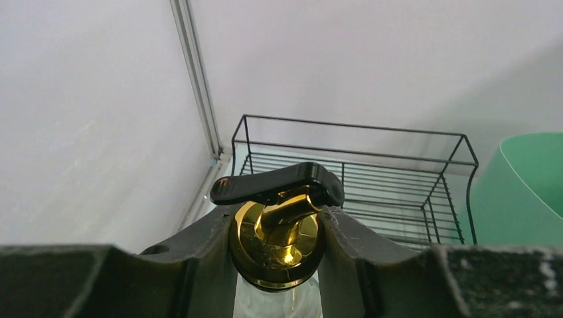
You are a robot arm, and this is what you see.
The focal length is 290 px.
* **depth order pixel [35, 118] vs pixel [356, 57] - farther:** pixel [356, 57]
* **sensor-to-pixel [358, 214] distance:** 691mm
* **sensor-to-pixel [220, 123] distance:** 829mm
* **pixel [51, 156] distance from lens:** 373mm
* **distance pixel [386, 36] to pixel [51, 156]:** 607mm
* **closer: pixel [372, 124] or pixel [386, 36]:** pixel [386, 36]
